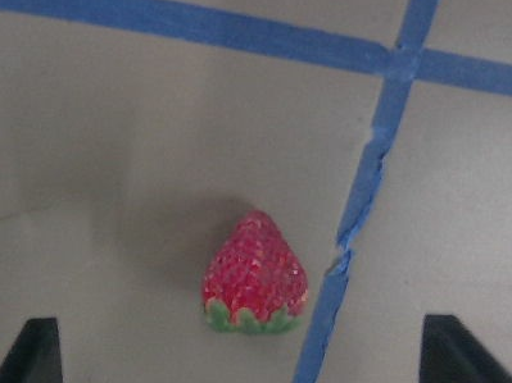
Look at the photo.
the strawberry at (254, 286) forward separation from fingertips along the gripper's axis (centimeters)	1.0
